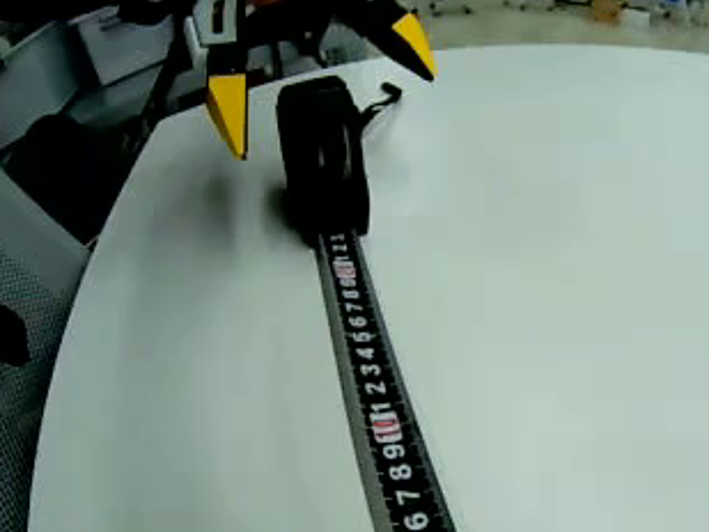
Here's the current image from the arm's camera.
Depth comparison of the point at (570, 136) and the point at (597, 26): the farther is the point at (597, 26).
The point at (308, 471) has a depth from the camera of 18.1 cm.
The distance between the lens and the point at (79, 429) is 22.5 cm.
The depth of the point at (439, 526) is 14.8 cm.
